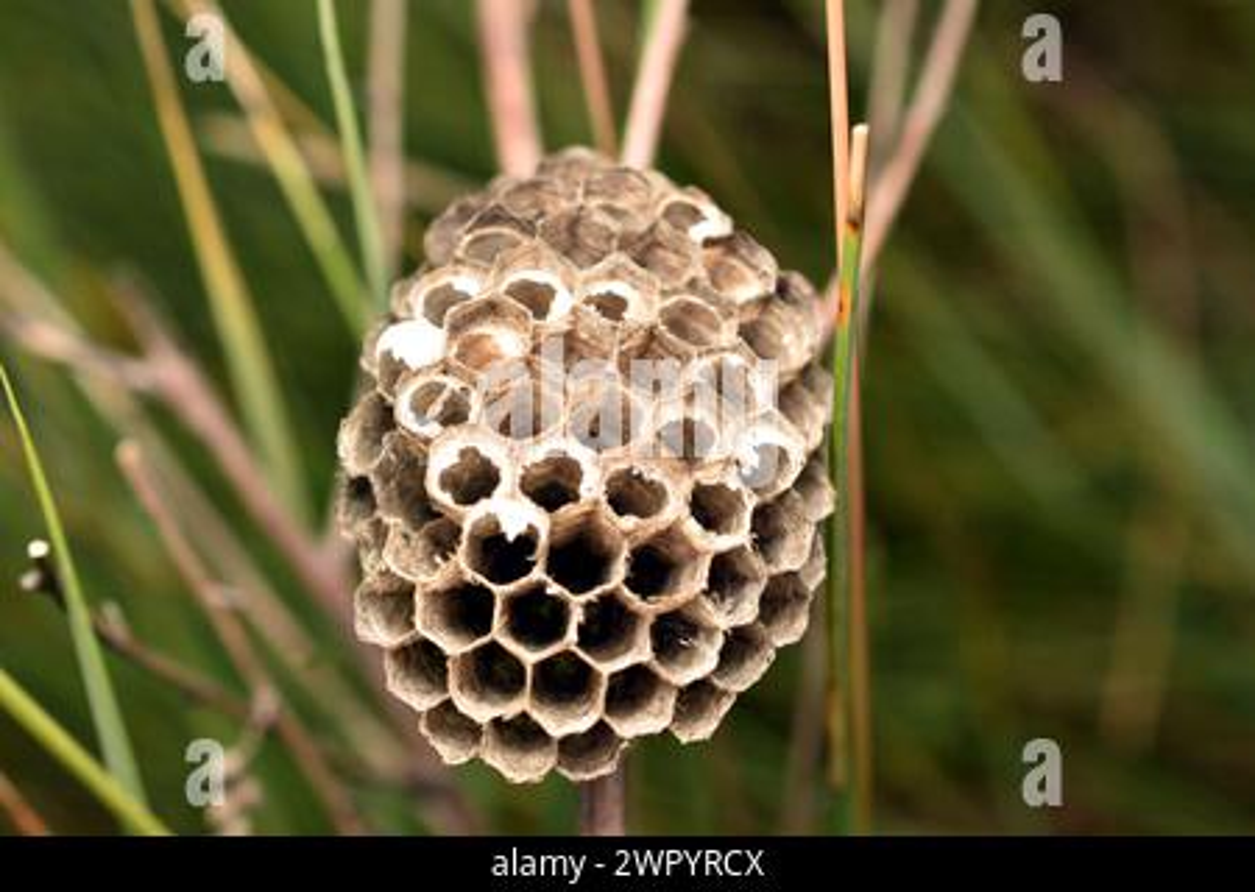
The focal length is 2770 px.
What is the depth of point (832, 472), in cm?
19.4
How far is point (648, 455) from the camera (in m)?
0.185
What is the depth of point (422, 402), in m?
0.187
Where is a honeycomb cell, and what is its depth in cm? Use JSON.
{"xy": [587, 556], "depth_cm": 18.9}
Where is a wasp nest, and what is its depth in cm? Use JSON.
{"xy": [587, 469], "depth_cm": 18.3}
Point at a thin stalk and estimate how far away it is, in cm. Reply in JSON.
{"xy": [840, 466], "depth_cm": 19.0}
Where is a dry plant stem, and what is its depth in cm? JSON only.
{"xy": [238, 639], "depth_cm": 23.0}
